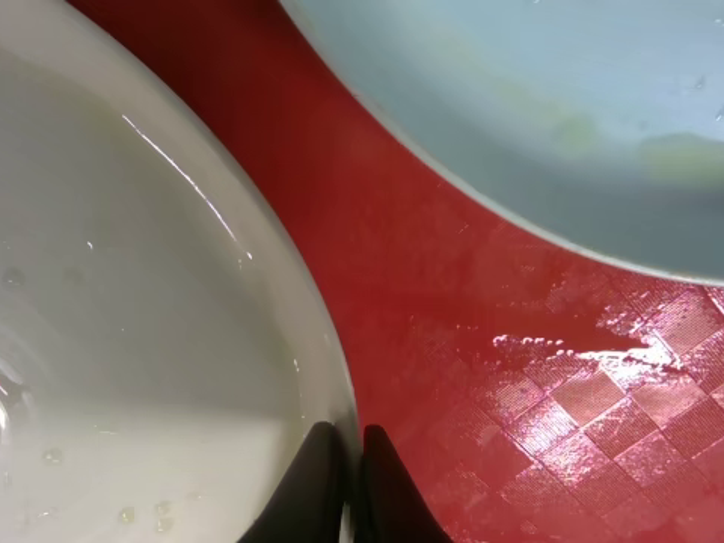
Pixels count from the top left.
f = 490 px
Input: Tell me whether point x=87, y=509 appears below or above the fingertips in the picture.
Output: Below
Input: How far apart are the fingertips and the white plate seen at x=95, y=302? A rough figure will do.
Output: About 2 in
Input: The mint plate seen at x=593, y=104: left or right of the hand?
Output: Right
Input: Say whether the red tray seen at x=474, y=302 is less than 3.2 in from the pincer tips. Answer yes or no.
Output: Yes
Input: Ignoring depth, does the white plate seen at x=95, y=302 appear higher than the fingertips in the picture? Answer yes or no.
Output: Yes
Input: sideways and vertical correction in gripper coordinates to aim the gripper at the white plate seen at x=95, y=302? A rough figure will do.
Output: 2 in left, then 1 in up
